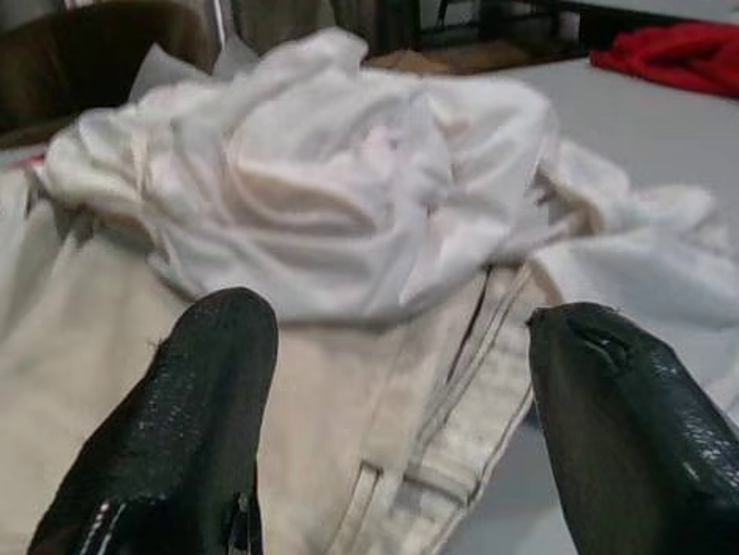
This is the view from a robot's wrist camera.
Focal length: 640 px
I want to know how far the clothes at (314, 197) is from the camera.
approx. 0.274 metres
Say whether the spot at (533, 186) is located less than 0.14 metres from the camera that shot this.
no
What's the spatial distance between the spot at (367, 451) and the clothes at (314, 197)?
approx. 0.108 metres
